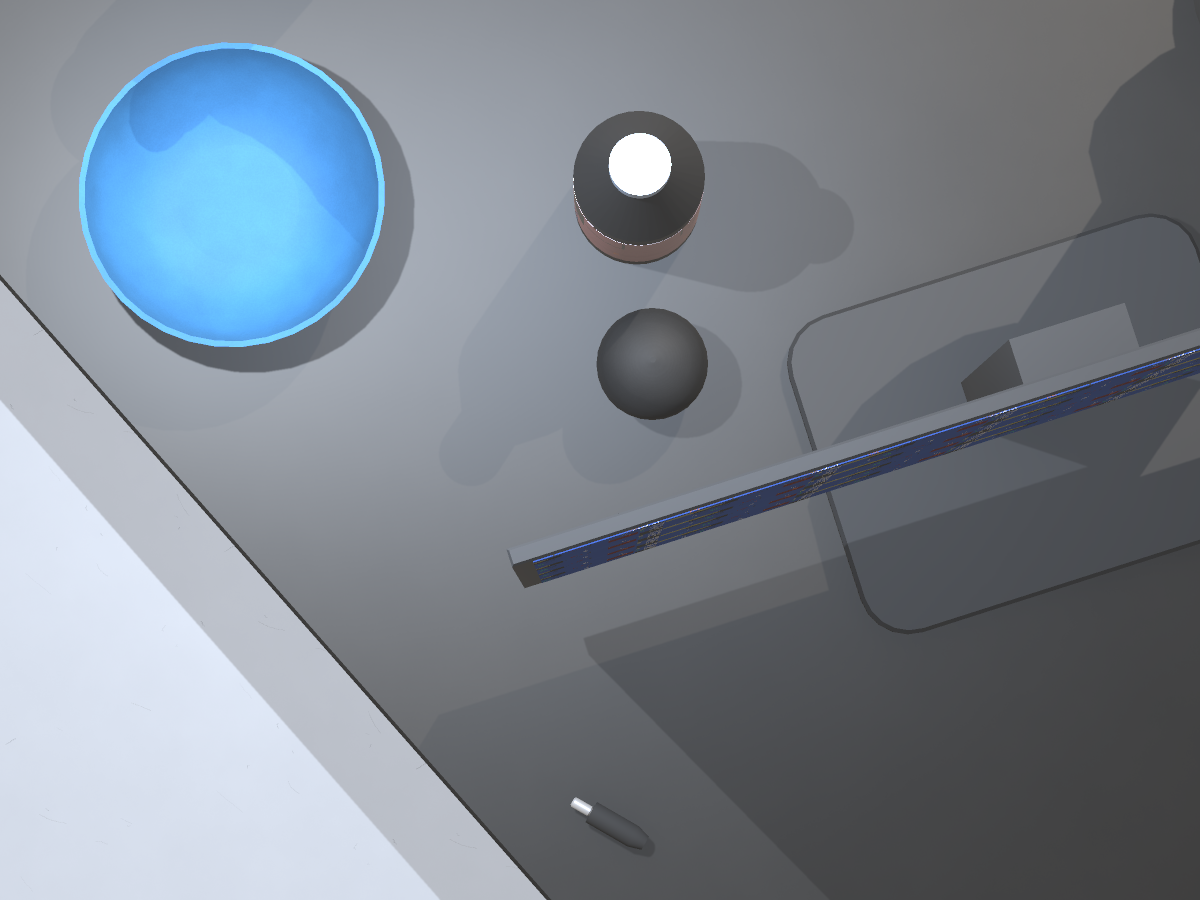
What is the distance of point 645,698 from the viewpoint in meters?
2.314

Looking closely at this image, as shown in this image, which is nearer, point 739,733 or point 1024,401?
point 1024,401

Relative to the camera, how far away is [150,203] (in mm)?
2321

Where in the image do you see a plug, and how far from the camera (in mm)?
(612, 824), 2299 mm

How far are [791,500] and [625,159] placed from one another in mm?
183

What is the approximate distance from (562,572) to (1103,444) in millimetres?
318

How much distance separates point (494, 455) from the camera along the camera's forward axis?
7.615 ft

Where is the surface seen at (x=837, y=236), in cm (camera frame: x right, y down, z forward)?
(12.2, -11.0, 232.8)

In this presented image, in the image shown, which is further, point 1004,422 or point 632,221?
point 632,221

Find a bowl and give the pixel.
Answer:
[231,194]

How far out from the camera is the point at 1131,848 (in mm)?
2310

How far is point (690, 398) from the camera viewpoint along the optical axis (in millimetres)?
2284

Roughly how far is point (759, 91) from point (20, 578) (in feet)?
2.733

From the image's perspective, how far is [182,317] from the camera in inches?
90.41

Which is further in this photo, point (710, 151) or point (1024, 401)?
point (710, 151)

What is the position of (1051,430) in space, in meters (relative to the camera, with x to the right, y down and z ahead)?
(0.231, -0.010, 2.312)

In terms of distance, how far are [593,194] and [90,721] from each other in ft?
2.900

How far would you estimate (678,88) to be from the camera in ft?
7.651

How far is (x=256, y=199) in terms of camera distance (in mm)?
2325
